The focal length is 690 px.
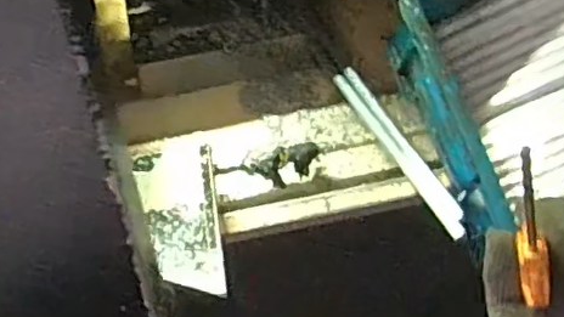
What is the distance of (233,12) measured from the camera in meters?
0.787

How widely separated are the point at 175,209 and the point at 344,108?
23.5cm

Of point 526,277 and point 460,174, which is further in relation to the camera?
point 460,174

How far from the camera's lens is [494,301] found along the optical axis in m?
0.521

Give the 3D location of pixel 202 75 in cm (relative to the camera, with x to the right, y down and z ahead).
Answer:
(-9.3, -9.7, 81.1)

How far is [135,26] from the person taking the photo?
0.806m

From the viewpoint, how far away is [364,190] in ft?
2.141

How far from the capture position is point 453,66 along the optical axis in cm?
65.0

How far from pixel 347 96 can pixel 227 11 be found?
171 millimetres

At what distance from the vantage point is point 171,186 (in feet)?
2.159

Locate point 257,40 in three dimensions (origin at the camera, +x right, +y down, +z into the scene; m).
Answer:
(-0.029, -0.135, 0.793)

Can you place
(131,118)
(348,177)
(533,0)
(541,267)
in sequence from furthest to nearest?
1. (131,118)
2. (348,177)
3. (533,0)
4. (541,267)

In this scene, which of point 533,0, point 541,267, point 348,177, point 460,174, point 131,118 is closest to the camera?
point 541,267

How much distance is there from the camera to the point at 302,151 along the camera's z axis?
708 mm

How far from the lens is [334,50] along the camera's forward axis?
0.780 m

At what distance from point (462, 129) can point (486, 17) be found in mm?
150

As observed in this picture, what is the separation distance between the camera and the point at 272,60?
0.794 meters

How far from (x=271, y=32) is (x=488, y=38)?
256 mm

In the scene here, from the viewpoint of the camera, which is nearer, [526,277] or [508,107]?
[526,277]

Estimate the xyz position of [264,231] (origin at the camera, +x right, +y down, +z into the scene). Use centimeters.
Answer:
(-1.6, 6.7, 64.1)

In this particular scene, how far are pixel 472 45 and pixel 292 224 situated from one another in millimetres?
239

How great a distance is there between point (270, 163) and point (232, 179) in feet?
0.202

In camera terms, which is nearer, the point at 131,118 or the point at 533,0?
the point at 533,0
